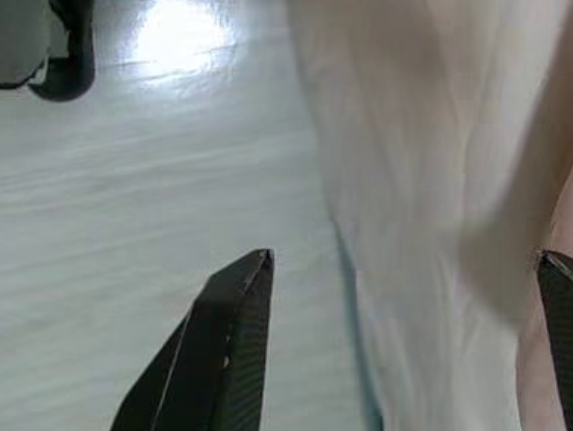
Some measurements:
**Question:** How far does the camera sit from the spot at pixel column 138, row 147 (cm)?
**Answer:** I'd estimate 60.8 cm.

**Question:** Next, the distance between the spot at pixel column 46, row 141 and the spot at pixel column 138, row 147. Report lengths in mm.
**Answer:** Best guess: 81 mm.

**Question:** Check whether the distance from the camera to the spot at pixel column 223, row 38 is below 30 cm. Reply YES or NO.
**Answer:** NO

